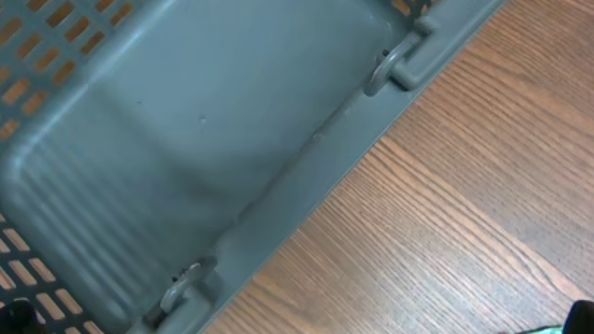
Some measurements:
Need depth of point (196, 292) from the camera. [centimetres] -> 14.0 cm
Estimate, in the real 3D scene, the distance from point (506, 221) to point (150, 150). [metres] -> 0.315 m
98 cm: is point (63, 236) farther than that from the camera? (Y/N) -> N
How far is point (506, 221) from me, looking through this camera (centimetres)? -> 40.7 cm
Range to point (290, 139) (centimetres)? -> 42.1 cm
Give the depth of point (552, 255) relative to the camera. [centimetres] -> 39.9 cm
